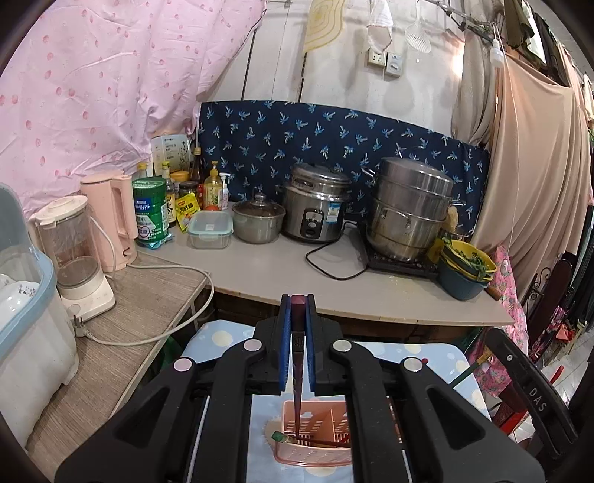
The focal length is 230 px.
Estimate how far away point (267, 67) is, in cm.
88.1
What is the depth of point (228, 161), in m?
1.038
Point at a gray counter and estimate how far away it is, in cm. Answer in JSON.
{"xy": [281, 268], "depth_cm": 67.4}
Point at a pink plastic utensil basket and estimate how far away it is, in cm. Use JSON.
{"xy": [316, 435], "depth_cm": 25.4}
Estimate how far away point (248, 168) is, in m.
1.046
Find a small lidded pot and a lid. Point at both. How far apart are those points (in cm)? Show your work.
Small lidded pot: pixel (256, 220), depth: about 73.9 cm
Lid: pixel (209, 229), depth: about 67.6 cm
Gap in the image plane: about 14.4 cm
Depth gap = 73.9 - 67.6 = 6.3 cm
Distance = sqrt(gap in the image plane^2 + depth gap^2) = sqrt(14.4^2 + 6.3^2) = 15.7 cm
